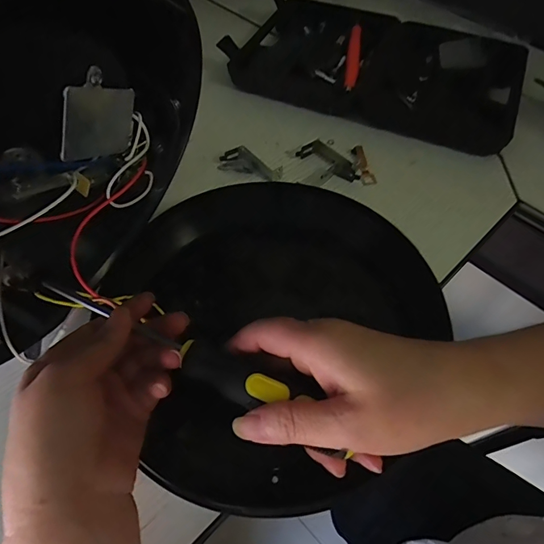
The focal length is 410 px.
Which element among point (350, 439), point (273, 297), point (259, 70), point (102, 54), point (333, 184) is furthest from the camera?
point (259, 70)

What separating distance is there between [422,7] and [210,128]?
42.5 centimetres

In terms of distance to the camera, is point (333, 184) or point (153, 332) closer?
point (153, 332)

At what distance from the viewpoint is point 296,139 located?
1.533 feet

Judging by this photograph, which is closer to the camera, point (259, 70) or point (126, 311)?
point (126, 311)

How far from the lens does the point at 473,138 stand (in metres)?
0.47

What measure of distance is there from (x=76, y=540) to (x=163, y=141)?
10.87 inches

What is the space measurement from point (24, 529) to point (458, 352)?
203mm

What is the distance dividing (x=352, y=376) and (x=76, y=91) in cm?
21.2

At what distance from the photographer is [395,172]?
44.4cm

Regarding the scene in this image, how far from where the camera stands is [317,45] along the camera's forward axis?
1.869ft

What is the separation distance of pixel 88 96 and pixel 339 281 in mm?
232

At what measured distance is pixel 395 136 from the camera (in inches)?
18.23

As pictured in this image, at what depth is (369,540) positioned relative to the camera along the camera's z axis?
473mm

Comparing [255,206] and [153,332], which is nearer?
[153,332]

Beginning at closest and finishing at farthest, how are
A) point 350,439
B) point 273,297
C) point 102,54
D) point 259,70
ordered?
point 350,439 → point 102,54 → point 273,297 → point 259,70

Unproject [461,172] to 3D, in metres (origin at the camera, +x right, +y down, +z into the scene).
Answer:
(0.200, -0.105, 0.434)

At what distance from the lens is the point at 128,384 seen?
0.23 metres

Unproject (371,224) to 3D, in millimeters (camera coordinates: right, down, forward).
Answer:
(84, -41, 348)

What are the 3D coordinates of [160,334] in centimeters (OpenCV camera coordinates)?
(-6.6, 3.7, 24.5)

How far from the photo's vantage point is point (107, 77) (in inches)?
9.75

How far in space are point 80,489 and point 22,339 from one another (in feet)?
0.59

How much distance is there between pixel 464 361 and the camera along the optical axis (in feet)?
0.63
